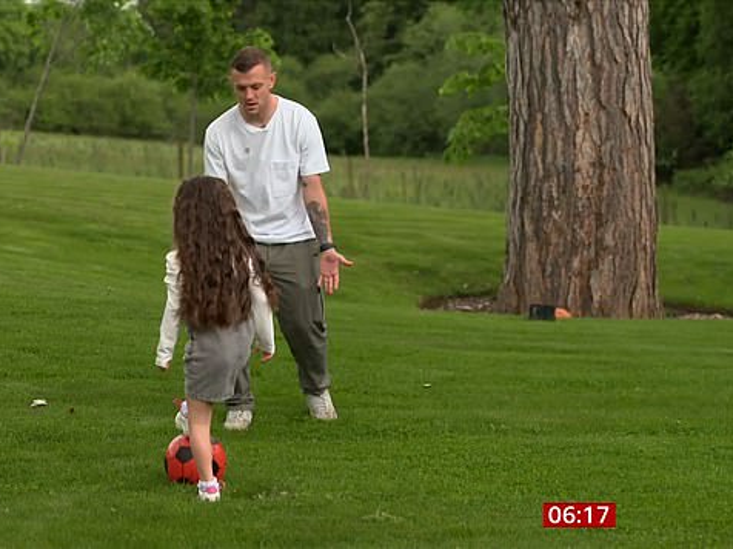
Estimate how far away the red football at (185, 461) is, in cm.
719.5
